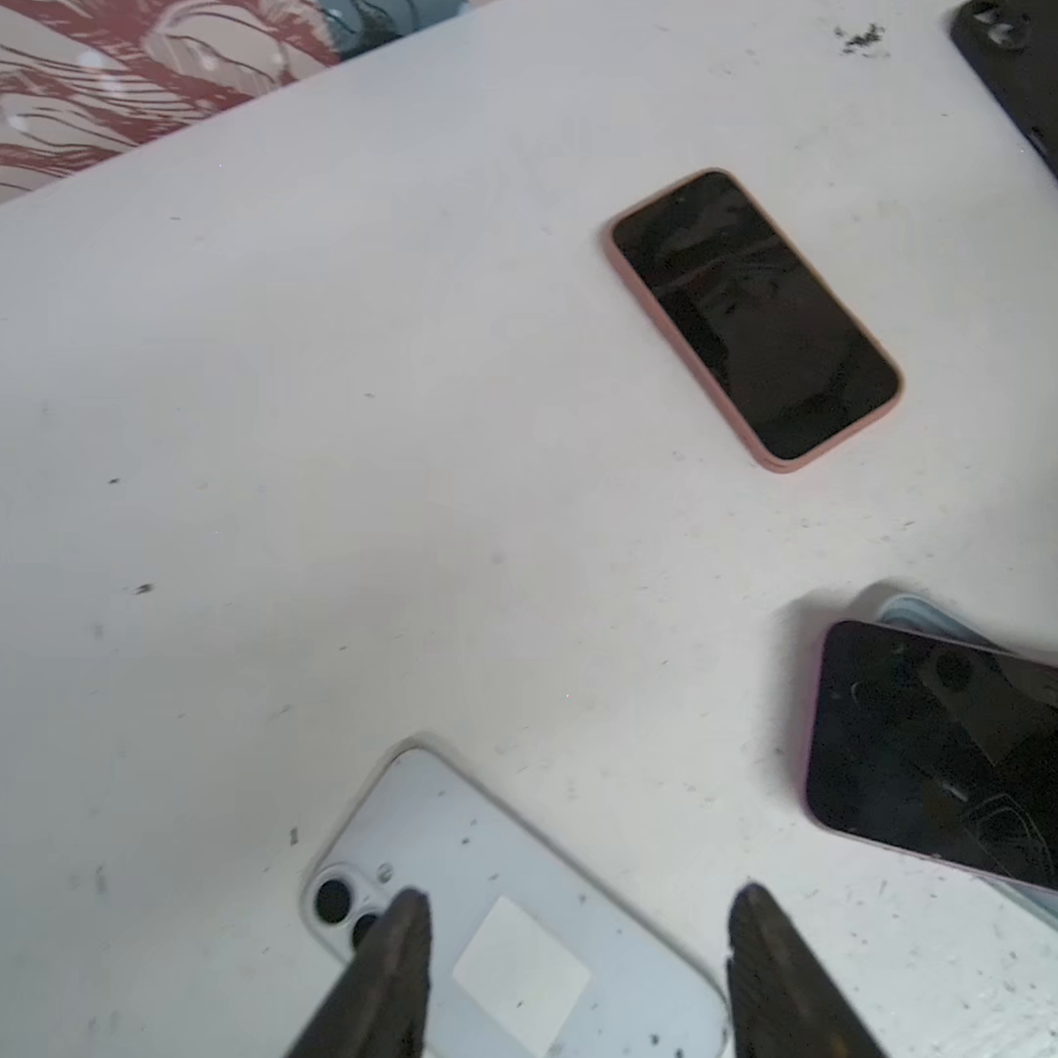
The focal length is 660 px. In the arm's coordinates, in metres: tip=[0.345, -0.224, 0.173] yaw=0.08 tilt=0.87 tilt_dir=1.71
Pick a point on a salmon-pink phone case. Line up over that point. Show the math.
Salmon-pink phone case: pixel (777, 464)
Spot straight below the gripper: (598, 872)
Offset right in the picture ≈ 0.080 m
Offset up in the picture ≈ 0.147 m
Picture right, in the arm's axes = (cos(yaw), sin(yaw)) = (cos(0.08), sin(0.08)) = (0.997, 0.080)
Picture up, in the arm's axes = (-sin(yaw), cos(yaw)) = (-0.080, 0.997)
Move = offset right × picture right + offset up × picture up = 0.080 × (0.997, 0.080) + 0.147 × (-0.080, 0.997) = (0.068, 0.153) m
Target = tip + move = (0.345, -0.224) + (0.068, 0.153) = (0.413, -0.071) m
Length of the move = √(0.068² + 0.153²) = 0.167 m
Lined up to begin with (within 0.02 m)? 0.167 ≥ 0.02, so no
